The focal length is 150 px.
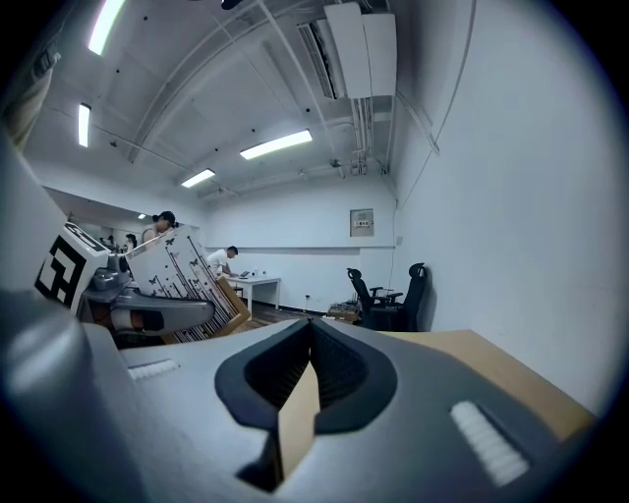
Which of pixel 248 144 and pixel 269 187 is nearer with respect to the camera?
pixel 248 144

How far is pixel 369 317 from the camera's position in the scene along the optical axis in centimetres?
171.5

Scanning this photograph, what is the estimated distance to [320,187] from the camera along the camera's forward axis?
2998 mm

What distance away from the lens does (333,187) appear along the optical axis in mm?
2899

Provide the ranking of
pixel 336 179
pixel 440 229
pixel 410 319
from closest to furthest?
pixel 440 229 < pixel 410 319 < pixel 336 179

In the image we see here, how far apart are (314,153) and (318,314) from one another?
10.276 ft

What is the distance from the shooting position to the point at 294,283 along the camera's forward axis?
3123 millimetres

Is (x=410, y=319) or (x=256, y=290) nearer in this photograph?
(x=410, y=319)

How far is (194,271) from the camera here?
0.15 meters

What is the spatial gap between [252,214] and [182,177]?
2360mm

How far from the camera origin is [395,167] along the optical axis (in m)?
2.20

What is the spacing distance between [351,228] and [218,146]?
308.0 cm

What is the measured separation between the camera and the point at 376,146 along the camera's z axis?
2.10 meters

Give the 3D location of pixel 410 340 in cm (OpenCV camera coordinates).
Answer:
(48.0, 45.3, 57.9)

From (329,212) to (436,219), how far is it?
2030mm

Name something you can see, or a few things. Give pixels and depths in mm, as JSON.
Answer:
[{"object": "stand", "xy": [186, 280], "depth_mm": 139}]

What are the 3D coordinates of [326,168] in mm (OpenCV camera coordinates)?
(283, -1503, 2623)

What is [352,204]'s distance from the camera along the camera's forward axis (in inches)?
108.05
